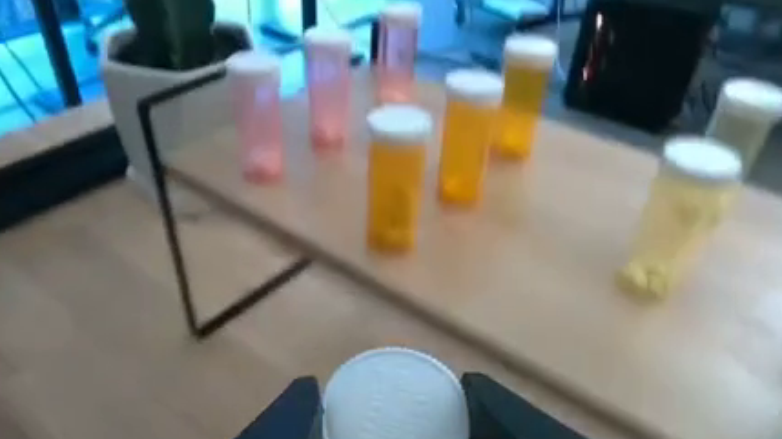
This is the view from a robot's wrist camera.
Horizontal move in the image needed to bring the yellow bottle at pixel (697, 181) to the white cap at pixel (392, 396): left.
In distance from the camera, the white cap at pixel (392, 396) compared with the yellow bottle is closer.
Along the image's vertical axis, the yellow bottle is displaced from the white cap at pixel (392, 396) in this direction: up.
